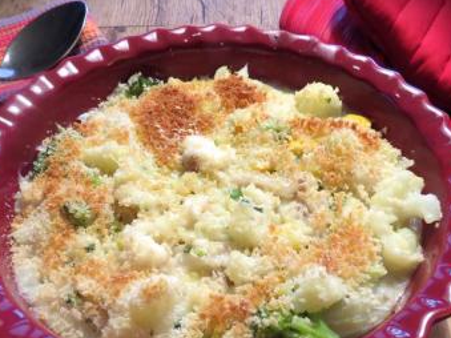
For this image, determine the depth of the cauliflower floret at (406, 197).
It's about 44.5 centimetres away.

